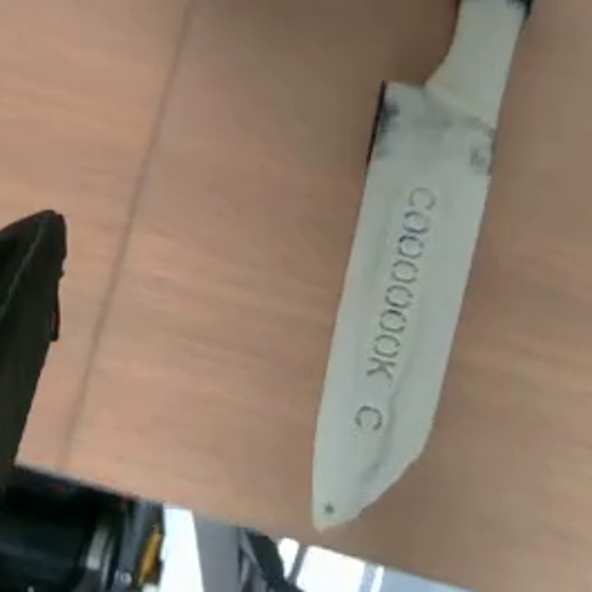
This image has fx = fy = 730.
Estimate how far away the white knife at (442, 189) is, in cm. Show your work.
Real size ≈ 4.5 cm
Edges: (368, 172), (484, 199)
Size in pixels = √((484 - 368)² + (199 - 172)²) = 119 px
Depth = focal length × real size / size in pixels = 730 × 4.5 / 119 = 27.6 cm
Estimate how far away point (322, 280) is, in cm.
28.7
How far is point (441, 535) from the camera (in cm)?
27.9
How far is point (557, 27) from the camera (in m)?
0.30
